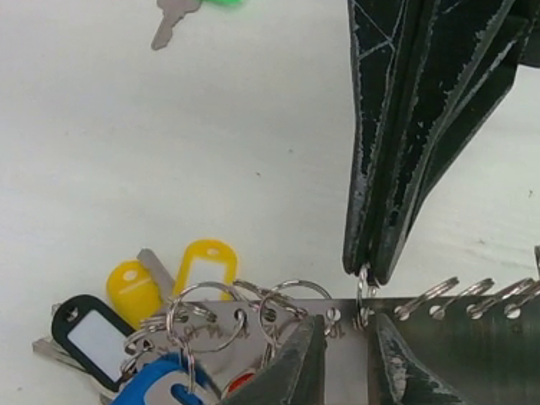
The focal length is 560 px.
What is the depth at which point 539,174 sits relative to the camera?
0.855 feet

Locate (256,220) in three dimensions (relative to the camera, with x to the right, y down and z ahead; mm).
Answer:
(-5, 8, 252)

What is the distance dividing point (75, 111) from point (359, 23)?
0.676ft

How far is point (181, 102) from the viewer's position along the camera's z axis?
0.969 feet

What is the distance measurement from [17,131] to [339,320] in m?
0.203

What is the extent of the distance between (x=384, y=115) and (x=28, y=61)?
0.809 ft

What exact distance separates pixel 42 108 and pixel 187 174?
0.084 meters

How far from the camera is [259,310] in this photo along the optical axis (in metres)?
0.169

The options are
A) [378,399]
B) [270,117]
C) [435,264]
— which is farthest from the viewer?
[270,117]

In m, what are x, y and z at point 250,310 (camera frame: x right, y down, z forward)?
(-0.006, 0.033, 0.171)

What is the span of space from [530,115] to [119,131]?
208 millimetres

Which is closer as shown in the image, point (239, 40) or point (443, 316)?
point (443, 316)

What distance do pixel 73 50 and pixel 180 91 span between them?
0.064m

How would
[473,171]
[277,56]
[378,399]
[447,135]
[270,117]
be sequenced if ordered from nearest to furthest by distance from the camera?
[378,399] → [447,135] → [473,171] → [270,117] → [277,56]

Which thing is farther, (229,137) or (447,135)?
(229,137)

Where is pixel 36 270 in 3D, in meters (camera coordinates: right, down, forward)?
(-0.095, 0.029, 0.243)

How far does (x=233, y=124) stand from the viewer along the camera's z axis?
0.937 ft

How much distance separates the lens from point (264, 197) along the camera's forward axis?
25.9 cm

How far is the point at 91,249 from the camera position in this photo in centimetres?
24.8

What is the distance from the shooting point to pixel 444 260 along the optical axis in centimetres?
23.6

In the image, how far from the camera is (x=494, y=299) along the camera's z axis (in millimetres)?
138

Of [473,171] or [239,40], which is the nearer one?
[473,171]

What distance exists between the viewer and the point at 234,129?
0.283m
